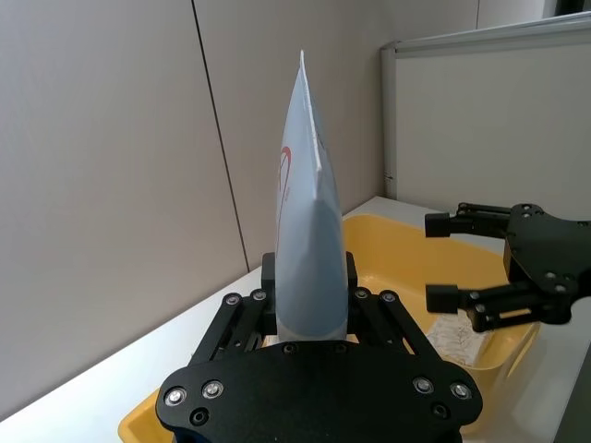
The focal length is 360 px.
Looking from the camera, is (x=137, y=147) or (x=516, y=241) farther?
(x=137, y=147)

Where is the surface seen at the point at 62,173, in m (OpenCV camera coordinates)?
(-0.268, -0.057, 0.416)

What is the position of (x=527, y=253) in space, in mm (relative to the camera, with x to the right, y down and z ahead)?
(138, 18, 213)

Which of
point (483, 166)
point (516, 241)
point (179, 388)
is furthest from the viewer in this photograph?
point (483, 166)

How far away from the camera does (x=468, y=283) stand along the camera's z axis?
1.638 ft

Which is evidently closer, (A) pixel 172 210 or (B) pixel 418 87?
(A) pixel 172 210

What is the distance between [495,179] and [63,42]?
2.555ft

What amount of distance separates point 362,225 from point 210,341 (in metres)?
0.478

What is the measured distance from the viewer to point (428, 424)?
0.098 meters

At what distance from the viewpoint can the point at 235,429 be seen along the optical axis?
97mm

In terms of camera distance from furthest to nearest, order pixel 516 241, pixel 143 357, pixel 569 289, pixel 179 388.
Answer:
pixel 143 357
pixel 516 241
pixel 569 289
pixel 179 388

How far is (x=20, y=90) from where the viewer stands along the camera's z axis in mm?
371

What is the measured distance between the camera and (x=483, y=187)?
79.0 cm

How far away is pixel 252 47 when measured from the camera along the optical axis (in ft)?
1.865

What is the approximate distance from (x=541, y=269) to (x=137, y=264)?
48.7cm

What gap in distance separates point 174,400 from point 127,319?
0.487 metres

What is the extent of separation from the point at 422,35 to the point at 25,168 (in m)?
0.927

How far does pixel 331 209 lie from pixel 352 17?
2.402 feet

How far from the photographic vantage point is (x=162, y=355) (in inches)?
20.89

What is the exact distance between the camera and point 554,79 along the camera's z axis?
623 millimetres

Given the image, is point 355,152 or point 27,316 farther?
point 355,152

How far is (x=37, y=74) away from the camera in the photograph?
377 mm

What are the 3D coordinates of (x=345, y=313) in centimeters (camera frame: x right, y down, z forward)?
(2.0, 3.5, 14.0)
